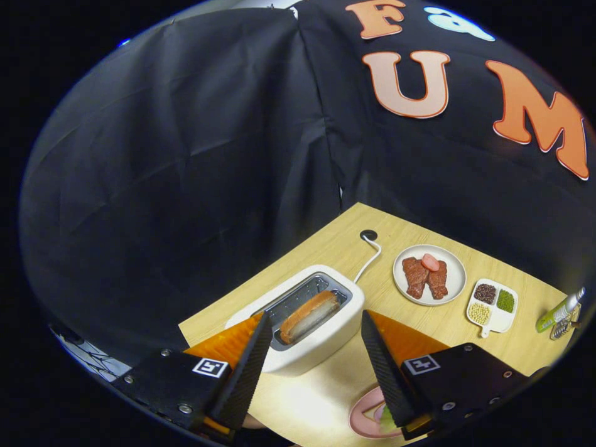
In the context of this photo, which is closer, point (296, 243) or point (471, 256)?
point (471, 256)

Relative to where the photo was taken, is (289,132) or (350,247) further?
(289,132)

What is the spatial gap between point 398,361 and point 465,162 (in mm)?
668

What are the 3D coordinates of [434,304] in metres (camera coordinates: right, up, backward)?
(0.298, -0.204, -0.348)

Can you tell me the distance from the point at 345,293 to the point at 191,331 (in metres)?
0.445

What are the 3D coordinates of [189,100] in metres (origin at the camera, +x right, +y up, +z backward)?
(-0.418, 0.525, -0.550)

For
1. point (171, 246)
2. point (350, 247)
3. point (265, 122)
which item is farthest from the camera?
point (265, 122)

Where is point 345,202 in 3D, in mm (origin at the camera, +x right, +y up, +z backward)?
(248, 128, -1054)

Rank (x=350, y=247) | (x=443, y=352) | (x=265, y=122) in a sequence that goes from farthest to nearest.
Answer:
(x=265, y=122), (x=350, y=247), (x=443, y=352)

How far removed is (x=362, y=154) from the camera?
34.23 inches

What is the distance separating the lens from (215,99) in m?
0.607

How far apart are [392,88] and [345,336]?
2.748 feet

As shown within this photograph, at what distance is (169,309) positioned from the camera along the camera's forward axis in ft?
2.407

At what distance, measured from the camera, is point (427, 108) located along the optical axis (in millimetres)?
457

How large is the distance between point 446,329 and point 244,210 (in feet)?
2.768

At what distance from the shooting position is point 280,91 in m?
0.734

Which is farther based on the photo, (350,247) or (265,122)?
(265,122)

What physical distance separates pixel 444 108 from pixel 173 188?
0.953 meters

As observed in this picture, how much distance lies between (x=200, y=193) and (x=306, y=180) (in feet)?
1.616

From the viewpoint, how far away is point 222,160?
0.725 metres

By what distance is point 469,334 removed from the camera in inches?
10.24

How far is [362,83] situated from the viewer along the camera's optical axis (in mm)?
603

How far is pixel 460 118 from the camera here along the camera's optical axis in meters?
0.380
